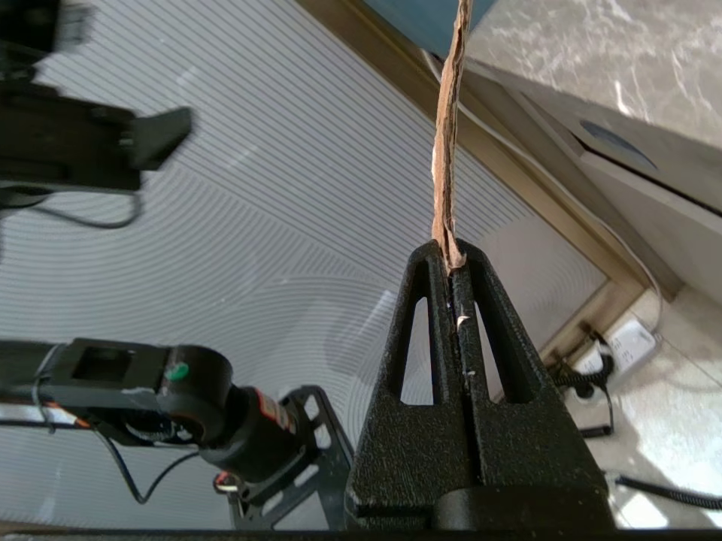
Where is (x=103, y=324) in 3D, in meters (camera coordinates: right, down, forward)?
(-0.424, 0.089, 0.845)

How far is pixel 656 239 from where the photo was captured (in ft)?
2.762

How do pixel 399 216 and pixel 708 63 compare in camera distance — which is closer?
pixel 708 63

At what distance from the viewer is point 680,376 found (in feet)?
3.242

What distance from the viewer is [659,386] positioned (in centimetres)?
101.2

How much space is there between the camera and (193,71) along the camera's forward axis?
0.668 metres

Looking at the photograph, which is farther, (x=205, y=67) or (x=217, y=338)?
(x=217, y=338)

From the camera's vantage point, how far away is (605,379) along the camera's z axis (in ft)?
3.525

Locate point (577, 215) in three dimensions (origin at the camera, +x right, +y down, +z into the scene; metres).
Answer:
(0.425, -0.108, 0.917)

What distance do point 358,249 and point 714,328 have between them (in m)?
0.783

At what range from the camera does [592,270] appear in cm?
107.7

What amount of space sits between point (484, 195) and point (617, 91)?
57.0 cm

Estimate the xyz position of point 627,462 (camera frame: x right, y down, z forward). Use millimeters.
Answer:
(579, 418, 1001)

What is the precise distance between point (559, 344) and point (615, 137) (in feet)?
2.465

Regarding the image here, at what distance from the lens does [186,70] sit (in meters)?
0.665

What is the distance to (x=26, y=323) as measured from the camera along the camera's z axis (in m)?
0.818

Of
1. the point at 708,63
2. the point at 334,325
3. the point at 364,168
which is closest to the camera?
the point at 708,63

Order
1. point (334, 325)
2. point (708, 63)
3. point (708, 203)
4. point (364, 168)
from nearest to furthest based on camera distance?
1. point (708, 63)
2. point (708, 203)
3. point (364, 168)
4. point (334, 325)

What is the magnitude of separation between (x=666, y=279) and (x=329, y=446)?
891mm

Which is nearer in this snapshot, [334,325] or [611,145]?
[611,145]

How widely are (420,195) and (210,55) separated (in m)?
0.389

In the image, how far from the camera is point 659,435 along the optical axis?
38.31 inches

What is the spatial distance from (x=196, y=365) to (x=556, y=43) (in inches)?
16.36
